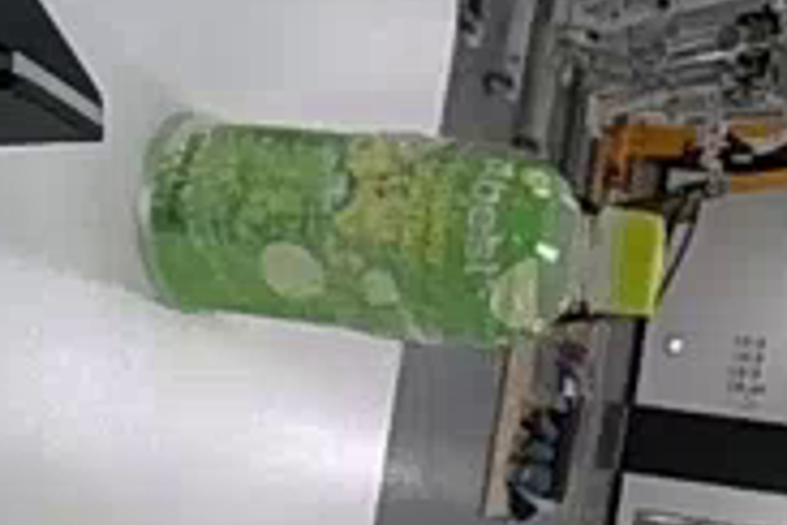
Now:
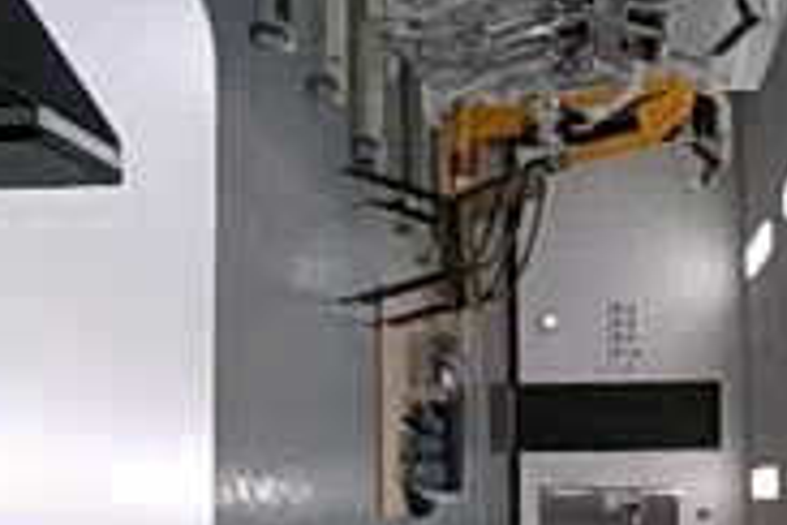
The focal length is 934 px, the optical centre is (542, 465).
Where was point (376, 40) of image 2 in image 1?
[555, 46]
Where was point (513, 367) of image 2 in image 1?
[632, 386]
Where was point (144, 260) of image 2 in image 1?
hidden
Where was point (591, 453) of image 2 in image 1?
[695, 485]
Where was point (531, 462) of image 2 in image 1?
[633, 484]
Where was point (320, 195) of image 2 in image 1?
hidden
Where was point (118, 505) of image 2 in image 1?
[306, 470]
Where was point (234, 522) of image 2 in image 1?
hidden
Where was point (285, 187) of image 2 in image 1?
hidden
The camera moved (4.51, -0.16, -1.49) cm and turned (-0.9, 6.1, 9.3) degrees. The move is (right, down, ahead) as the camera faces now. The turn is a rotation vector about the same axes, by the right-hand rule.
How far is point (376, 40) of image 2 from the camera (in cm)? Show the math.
Same point in image 1: (555, 46)
Lens distortion: small
Corrected for the turn = (555, 46) rotated by (0.9, -6.1, -9.3) degrees = (385, 36)
Shift in x = 385 - 376 = 9 px, too small to triangulate
Depth ~ 411.7 cm
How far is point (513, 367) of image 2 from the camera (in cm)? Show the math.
Same point in image 1: (632, 386)
Lens distortion: small
Corrected for the turn = (632, 386) rotated by (0.9, -6.1, -9.3) degrees = (518, 366)
Shift in x = 518 - 513 = 5 px, too small to triangulate
Depth ~ 1062.7 cm
